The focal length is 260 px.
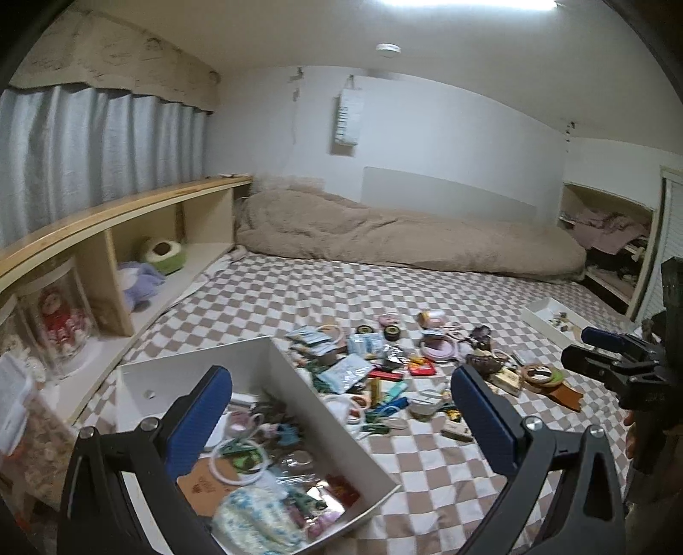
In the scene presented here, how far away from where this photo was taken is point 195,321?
1.947 ft

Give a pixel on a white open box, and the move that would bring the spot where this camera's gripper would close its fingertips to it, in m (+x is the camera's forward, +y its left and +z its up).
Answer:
[299, 384], offset (0.225, 0.056, -0.095)

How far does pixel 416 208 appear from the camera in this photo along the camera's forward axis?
52.49 inches

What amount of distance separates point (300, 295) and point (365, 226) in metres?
0.513

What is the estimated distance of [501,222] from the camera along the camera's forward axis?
1216 millimetres

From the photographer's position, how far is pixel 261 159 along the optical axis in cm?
121.3

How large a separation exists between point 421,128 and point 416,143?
92mm

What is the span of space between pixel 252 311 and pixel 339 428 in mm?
484

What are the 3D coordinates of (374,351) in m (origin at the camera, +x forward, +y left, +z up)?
(0.596, -0.081, -0.134)

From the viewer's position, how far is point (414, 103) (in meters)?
1.072

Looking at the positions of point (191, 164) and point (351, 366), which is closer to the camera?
point (351, 366)

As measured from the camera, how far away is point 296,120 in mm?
1127

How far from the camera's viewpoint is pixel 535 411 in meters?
0.414

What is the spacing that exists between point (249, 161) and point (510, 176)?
151.2 centimetres

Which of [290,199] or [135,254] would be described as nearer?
[135,254]

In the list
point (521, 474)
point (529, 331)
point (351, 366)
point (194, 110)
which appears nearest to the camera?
point (521, 474)

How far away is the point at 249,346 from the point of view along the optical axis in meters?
0.404

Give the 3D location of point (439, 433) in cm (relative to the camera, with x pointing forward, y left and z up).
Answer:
(39.7, -18.0, -25.1)
